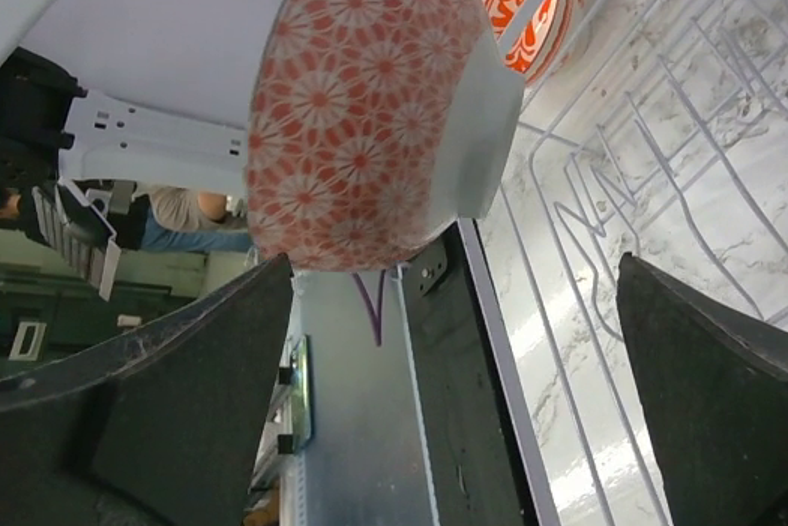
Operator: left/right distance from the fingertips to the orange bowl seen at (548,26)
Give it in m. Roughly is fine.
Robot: Right by 0.06 m.
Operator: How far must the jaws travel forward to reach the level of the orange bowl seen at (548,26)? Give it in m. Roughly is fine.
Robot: Approximately 0.27 m.
